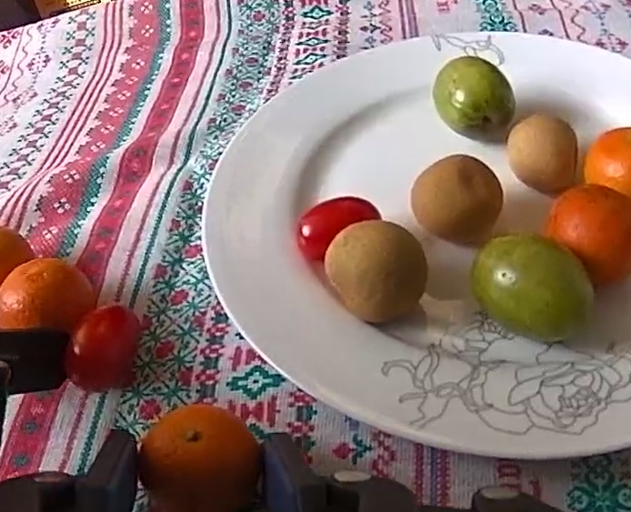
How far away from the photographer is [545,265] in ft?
0.559

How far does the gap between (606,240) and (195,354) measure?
12.5cm

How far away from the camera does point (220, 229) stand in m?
0.220

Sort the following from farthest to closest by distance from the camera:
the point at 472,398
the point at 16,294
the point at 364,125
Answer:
the point at 364,125 → the point at 16,294 → the point at 472,398

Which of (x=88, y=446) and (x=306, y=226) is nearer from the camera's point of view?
(x=88, y=446)

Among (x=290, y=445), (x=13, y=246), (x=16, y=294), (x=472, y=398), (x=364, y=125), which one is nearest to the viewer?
(x=290, y=445)

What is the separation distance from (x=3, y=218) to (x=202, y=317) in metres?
0.109

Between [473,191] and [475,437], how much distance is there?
7.7 cm

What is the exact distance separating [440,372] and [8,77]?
1.049 feet

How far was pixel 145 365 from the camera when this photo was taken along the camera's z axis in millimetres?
202

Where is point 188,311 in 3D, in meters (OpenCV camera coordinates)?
(-0.040, 0.018, 0.214)

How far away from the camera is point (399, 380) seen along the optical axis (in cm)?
17.2

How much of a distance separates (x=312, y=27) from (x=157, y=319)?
191mm

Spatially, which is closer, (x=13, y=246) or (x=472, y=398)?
(x=472, y=398)

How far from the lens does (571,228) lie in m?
0.183

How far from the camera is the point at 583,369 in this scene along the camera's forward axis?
0.168m

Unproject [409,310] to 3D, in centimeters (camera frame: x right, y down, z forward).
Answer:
(2.8, 1.6, 19.6)

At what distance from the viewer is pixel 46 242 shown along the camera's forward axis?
250 mm

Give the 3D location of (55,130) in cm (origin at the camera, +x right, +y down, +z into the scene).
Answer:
(-12.7, -6.4, 31.5)

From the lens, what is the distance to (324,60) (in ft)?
1.012

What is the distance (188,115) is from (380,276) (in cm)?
15.4

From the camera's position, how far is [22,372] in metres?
0.178
